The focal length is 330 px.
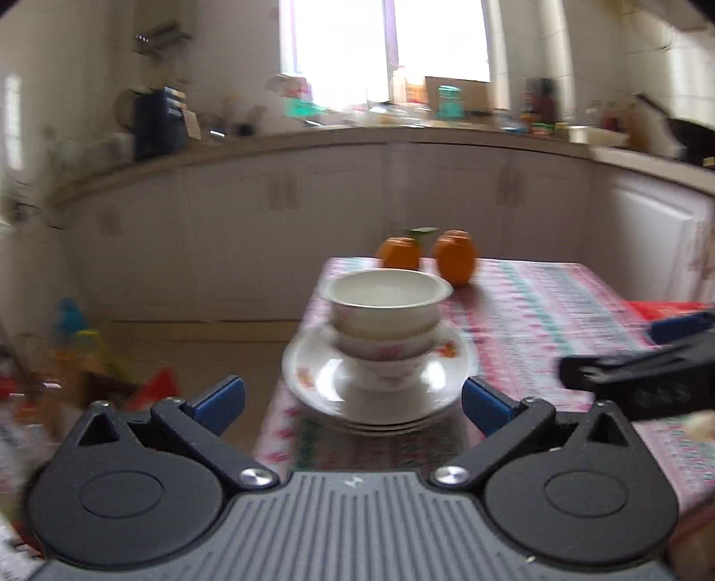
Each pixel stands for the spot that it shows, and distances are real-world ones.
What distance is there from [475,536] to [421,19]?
1.95 m

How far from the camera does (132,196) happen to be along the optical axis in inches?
44.37

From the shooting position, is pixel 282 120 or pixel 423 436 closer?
pixel 423 436

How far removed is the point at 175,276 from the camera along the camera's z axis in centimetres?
129.7

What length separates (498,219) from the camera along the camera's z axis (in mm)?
1143

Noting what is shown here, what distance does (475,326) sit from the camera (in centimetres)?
44.2

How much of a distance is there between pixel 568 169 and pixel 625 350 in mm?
986

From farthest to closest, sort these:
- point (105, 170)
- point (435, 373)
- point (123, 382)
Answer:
point (105, 170), point (123, 382), point (435, 373)

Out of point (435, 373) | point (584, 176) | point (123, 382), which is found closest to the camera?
point (435, 373)

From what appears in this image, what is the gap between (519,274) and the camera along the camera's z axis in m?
0.60

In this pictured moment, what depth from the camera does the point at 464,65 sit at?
1346mm

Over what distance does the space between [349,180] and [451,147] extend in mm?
379

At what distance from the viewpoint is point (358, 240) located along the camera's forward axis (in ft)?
3.97

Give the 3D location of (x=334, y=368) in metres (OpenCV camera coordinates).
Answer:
(-0.022, 0.073, 0.357)

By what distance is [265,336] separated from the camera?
1407 millimetres

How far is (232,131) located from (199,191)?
509 mm

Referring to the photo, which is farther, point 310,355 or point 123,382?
point 123,382

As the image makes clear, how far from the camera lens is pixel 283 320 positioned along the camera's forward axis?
1373 millimetres

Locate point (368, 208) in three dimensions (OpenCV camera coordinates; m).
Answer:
(0.048, -0.328, 1.153)

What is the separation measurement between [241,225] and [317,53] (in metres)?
1.02

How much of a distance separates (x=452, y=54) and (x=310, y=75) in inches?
29.43

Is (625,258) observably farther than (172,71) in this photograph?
No

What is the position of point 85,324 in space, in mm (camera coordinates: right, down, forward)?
(-1235, 111, 1160)
